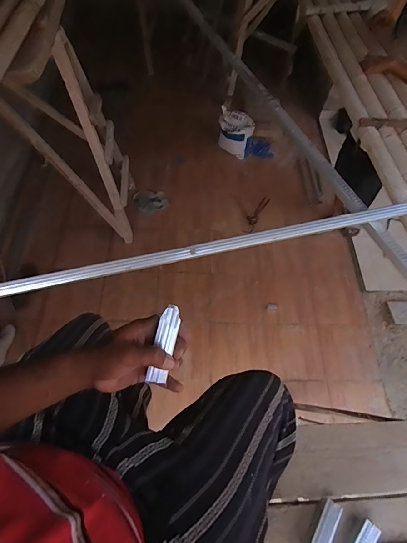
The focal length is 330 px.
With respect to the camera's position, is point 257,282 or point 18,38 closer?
point 18,38

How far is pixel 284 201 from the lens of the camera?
275.6cm

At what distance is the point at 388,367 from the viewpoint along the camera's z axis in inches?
86.80

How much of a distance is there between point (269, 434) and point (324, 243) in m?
2.223

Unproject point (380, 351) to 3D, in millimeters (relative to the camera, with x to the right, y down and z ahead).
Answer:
(1236, 557, 2260)

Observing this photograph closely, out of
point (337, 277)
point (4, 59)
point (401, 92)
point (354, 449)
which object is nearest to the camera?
point (354, 449)

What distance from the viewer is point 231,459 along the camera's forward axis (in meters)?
0.505

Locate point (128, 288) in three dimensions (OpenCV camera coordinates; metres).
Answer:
(-0.533, 0.118, 2.348)

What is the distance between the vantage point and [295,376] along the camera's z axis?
2.102 meters

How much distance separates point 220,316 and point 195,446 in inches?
69.73

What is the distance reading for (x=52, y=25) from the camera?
54.11 inches

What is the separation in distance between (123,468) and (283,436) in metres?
0.283

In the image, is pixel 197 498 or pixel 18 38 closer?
pixel 197 498

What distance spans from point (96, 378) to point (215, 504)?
244 mm

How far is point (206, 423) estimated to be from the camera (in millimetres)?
548

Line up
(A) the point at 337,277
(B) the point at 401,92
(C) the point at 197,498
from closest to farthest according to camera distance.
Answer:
(C) the point at 197,498 < (B) the point at 401,92 < (A) the point at 337,277

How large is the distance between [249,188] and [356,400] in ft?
5.835

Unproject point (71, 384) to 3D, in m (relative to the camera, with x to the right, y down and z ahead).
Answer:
(-0.172, 0.147, 0.436)

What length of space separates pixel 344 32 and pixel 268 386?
1.762 metres

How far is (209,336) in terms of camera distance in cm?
219.1

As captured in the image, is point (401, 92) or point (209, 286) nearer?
point (401, 92)

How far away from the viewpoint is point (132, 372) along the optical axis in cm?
46.1

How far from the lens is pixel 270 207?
271.8cm
